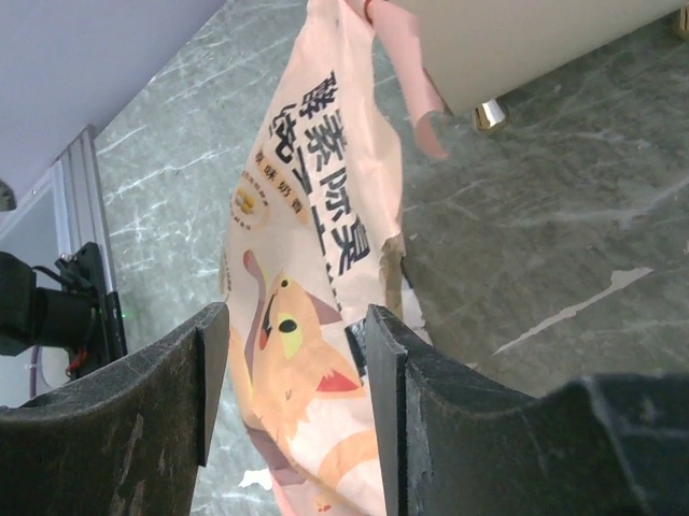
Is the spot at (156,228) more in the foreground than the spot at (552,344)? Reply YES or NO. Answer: NO
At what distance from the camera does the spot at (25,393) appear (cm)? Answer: about 55.5 centimetres
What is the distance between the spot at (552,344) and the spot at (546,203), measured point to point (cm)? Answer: about 9.1 centimetres
